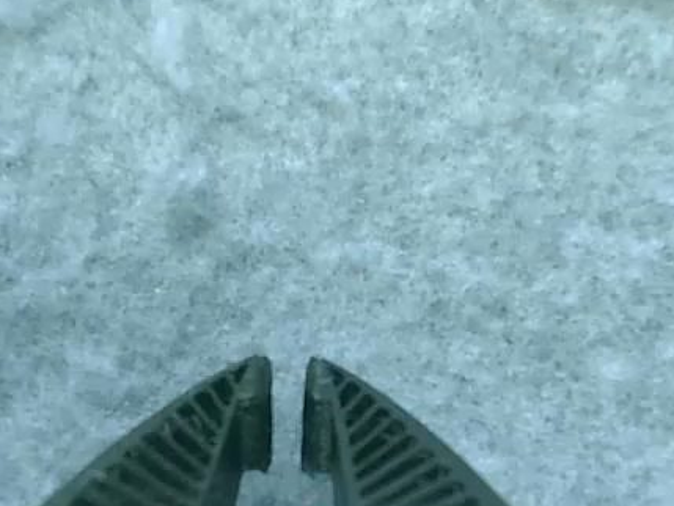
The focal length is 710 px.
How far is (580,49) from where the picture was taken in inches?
5.62

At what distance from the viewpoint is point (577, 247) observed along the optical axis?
0.449 feet

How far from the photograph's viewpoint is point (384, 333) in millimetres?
133

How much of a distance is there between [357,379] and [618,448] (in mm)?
53

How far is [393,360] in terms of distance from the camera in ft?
0.435

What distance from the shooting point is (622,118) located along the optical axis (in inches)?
5.56

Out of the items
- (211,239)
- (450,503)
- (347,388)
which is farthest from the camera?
(211,239)

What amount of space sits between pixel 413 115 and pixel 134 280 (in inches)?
2.47

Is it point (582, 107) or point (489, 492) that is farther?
point (582, 107)

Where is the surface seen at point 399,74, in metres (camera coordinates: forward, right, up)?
(0.141, 0.012, 0.035)

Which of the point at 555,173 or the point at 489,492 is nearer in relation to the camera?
the point at 489,492

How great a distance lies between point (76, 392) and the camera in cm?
13.0

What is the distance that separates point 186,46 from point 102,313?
55 millimetres

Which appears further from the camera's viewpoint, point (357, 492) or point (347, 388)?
point (347, 388)

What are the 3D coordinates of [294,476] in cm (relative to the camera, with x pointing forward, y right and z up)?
(12.9, -0.8, -4.1)

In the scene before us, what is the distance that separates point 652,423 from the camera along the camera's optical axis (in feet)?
0.431

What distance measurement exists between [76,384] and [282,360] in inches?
1.50

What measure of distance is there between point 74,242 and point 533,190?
0.089 meters

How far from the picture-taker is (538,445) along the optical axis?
131 mm

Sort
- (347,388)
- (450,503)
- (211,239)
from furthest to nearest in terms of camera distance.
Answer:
(211,239) → (347,388) → (450,503)

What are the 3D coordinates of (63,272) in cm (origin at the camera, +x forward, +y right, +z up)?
(13.3, -5.2, -0.4)

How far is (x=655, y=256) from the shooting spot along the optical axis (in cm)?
13.7
